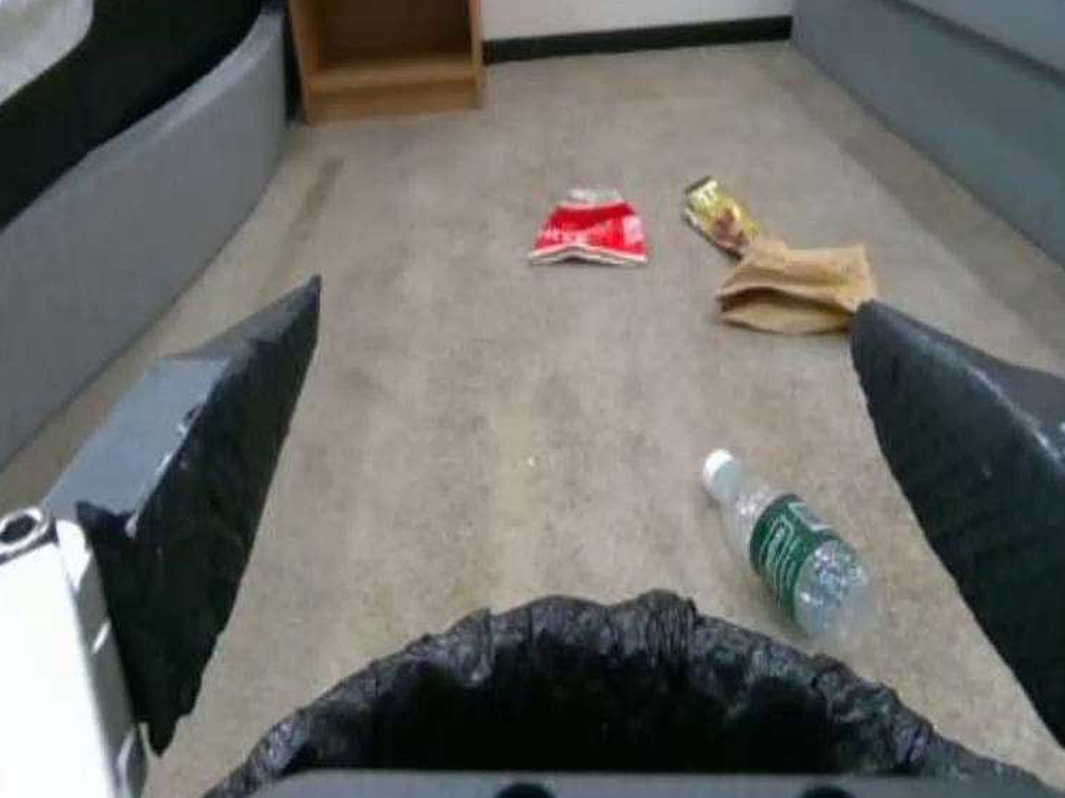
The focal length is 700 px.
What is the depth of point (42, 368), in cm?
76.4
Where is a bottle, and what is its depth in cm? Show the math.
Position in the image: (810, 567)
Opposite edges: (717, 450), (852, 621)
Size in pixels = sqrt((852 - 717)^2 + (621 - 450)^2) = 218 px
Real size ≈ 17.1 cm
Depth = focal length * real size / size in pixels = 700 * 17.1 / 218 = 54.9 cm
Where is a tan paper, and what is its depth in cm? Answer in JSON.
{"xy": [786, 289], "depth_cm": 83.2}
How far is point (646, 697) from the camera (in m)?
0.202
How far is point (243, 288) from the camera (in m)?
1.004
